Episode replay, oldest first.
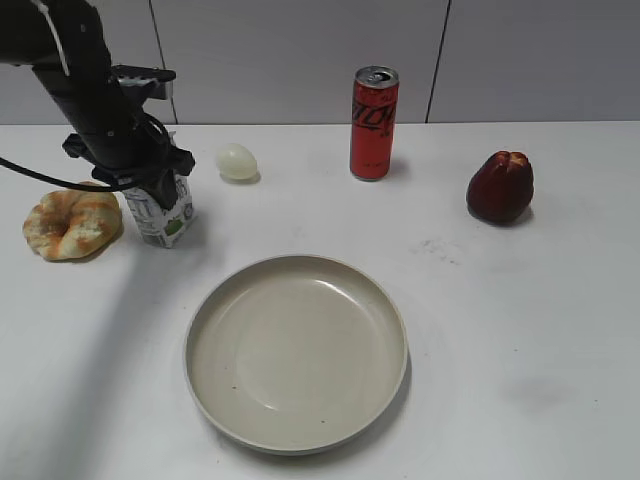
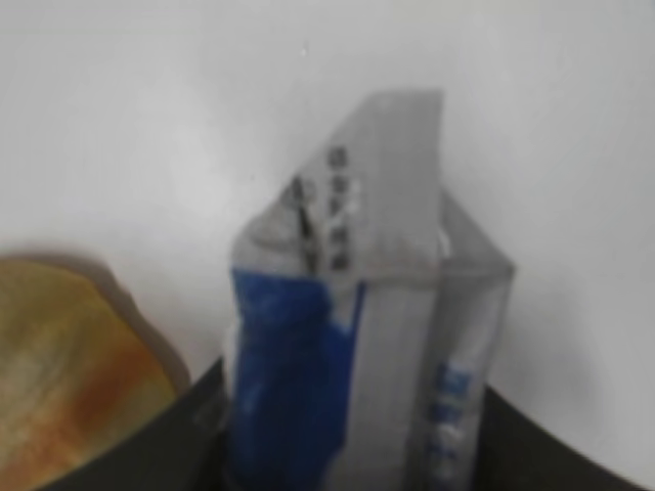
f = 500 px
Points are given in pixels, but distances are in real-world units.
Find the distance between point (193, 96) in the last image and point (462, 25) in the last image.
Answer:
75 mm
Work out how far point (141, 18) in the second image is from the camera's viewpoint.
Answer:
133 mm
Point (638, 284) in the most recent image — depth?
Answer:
149 mm
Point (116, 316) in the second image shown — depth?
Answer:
143 mm
